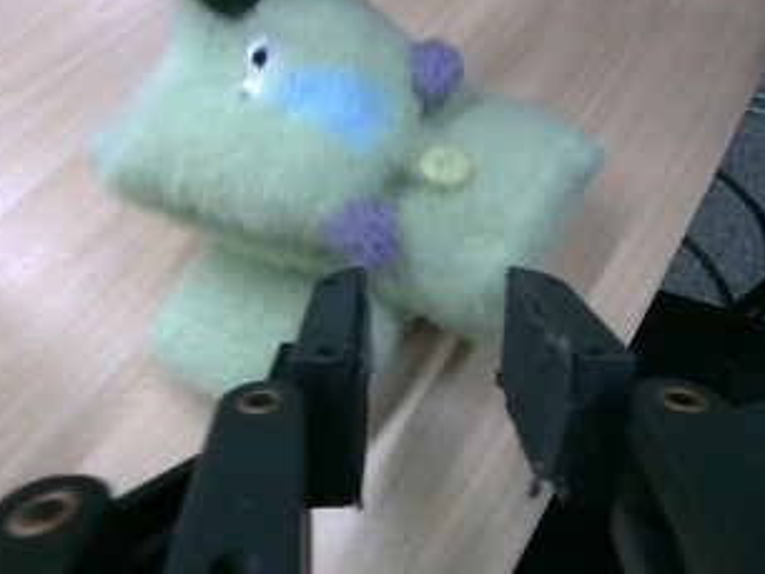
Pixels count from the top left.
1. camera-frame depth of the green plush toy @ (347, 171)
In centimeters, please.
11.7cm
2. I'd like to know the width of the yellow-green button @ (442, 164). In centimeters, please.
1.2cm
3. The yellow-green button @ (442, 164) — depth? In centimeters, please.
12.5cm
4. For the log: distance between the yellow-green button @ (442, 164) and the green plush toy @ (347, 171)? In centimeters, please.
2.3cm
